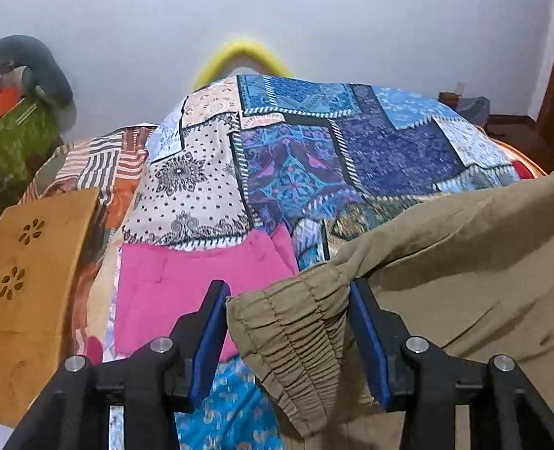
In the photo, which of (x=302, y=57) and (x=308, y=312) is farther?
(x=302, y=57)

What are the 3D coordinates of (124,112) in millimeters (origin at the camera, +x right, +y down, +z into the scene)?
(-756, -544, 1285)

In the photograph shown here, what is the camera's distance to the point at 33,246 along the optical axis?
1.540 feet

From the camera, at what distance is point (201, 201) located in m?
0.488

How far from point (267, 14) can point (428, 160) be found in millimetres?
1040

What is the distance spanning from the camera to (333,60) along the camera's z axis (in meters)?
1.284

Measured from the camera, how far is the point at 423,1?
1062 millimetres

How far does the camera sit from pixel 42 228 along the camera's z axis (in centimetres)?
50.3

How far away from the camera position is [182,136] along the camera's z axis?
1.868ft

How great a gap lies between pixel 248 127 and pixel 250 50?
2.836ft

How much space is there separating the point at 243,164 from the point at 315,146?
0.444ft

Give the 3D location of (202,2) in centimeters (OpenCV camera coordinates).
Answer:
(-32.6, -92.9, 99.8)

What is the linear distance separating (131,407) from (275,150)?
0.510m

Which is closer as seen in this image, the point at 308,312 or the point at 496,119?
the point at 308,312

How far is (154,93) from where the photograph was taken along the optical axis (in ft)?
4.118

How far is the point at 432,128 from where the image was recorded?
513 millimetres

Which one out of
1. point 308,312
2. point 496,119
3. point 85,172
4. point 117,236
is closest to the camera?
point 308,312

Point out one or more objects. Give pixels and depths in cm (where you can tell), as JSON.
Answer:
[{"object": "wooden board", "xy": [16, 287]}, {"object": "folded pink garment", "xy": [193, 287], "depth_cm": 38.4}, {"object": "khaki pants", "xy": [475, 248]}, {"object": "bed", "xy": [336, 150], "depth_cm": 54.4}]
